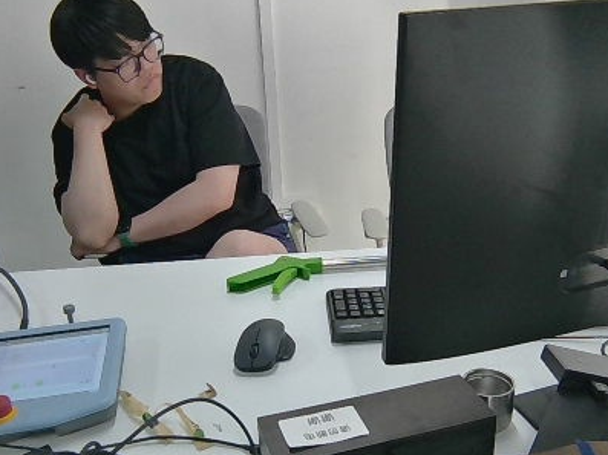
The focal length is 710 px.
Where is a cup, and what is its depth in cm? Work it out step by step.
Position in the image: (493, 385)
Opposite edges: (482, 368), (511, 415)
Apparent span = √((511 − 482)² + (415 − 368)²) = 55 px
Actual span ≈ 6.2 cm
Depth = focal length × actual span ÷ apparent span = 710 × 6.2 ÷ 55 = 80.0 cm
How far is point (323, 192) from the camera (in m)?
2.502
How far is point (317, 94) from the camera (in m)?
2.346
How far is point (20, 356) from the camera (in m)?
0.916
